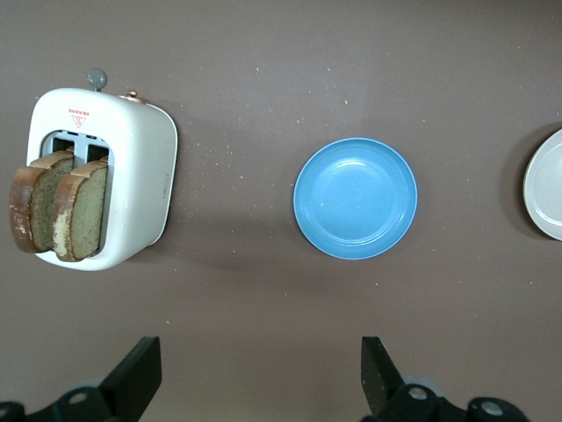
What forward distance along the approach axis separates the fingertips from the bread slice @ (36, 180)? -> Around 18.7 cm
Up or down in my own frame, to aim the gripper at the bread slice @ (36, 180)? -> Up
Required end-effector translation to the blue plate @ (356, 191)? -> 12.9 cm right, 6.6 cm up, 40.6 cm forward
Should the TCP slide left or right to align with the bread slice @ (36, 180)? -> Left
